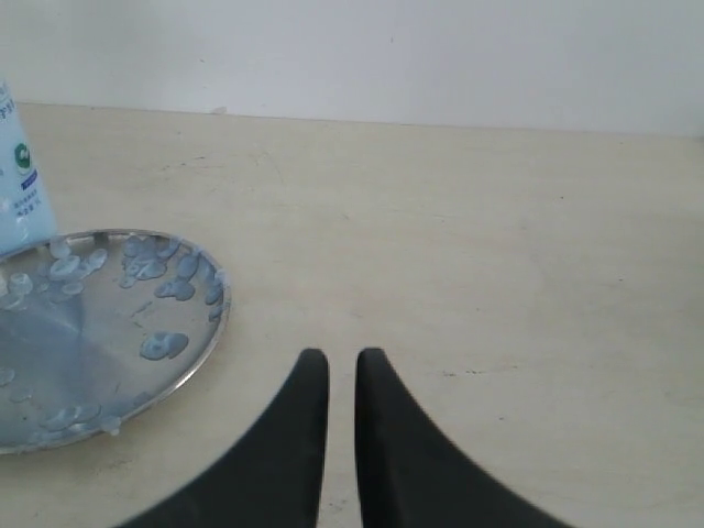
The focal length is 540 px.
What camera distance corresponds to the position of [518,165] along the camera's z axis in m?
0.574

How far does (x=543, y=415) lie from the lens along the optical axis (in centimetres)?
32.1

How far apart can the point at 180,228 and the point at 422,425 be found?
1.396 ft

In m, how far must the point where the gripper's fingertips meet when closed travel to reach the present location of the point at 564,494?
0.219

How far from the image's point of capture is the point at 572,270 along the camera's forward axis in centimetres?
43.1

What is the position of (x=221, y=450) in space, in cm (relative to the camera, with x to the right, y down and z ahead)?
(-7.1, 11.6, 30.1)

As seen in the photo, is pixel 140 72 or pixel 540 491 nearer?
pixel 540 491

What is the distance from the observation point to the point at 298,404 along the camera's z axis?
3.46 inches

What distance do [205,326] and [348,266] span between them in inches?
4.76

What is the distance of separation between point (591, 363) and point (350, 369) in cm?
30.3

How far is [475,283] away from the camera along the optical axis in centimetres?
41.7

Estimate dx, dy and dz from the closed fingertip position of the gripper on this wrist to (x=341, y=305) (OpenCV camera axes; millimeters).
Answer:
(-6, 15, 276)

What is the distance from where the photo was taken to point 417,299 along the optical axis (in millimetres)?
401

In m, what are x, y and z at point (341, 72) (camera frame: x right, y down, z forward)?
(-0.010, -0.191, 0.616)

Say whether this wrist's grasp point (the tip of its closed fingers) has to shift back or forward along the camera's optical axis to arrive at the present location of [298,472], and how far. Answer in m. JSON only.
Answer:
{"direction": "back", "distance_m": 0.051}

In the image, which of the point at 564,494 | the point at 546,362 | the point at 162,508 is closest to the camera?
the point at 162,508

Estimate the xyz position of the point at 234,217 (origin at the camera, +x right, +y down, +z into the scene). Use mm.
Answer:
(-104, -21, 489)

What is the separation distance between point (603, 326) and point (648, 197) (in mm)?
205

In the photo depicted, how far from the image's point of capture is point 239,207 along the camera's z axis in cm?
50.1

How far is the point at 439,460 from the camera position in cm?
7.1

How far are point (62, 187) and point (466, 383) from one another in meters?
0.419

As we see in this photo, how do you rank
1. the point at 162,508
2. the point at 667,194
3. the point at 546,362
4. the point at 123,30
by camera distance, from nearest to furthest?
the point at 162,508, the point at 546,362, the point at 667,194, the point at 123,30

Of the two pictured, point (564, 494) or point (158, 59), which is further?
point (158, 59)

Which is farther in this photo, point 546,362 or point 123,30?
point 123,30

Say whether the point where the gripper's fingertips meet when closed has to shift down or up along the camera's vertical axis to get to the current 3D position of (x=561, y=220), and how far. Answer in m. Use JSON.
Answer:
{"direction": "up", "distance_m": 0.050}

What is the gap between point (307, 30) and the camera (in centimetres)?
58.9
